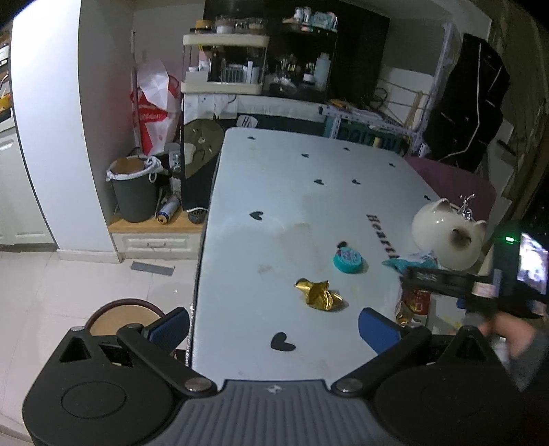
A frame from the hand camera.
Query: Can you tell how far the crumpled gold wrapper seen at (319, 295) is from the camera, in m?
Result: Roughly 0.351 m.
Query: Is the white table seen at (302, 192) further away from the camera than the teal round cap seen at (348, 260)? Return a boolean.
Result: true
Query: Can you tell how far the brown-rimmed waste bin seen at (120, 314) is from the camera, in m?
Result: Around 0.568 m.
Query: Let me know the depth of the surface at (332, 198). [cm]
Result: Estimated at 57.0 cm.
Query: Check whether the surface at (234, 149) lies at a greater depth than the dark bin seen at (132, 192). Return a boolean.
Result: false
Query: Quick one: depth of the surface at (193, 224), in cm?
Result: About 118.7 cm.
